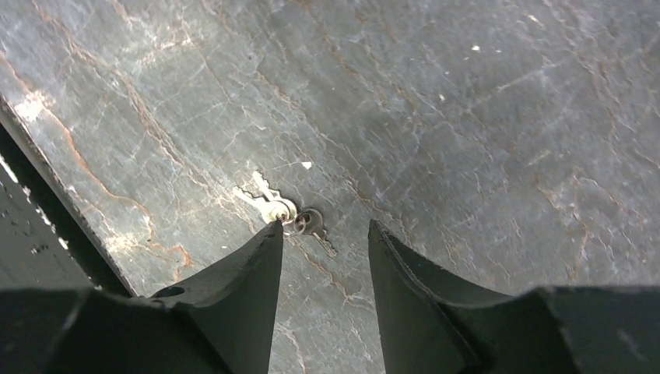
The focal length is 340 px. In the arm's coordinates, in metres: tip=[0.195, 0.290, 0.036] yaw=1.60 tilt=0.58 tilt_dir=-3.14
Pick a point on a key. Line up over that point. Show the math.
Key: pixel (308, 222)
Where the gripper would land: (325, 203)
Offset right in the image ≈ -0.008 m
Offset up in the image ≈ -0.011 m
Image right, in the arm's axes = (cos(yaw), sin(yaw)) = (cos(1.60), sin(1.60)) = (-0.029, 1.000)
Image up, in the arm's axes = (-sin(yaw), cos(yaw)) = (-1.000, -0.029)
Move = offset right · image right + offset up · image up = -0.008 · (-0.029, 1.000) + (-0.011) · (-1.000, -0.029) = (0.011, -0.008) m
New position = tip + move = (0.195, 0.290) + (0.011, -0.008) = (0.206, 0.282) m
Distance to move = √(0.011² + (-0.008)²) = 0.014 m
Lined up already (within 0.02 m)? 0.014 < 0.02, so yes
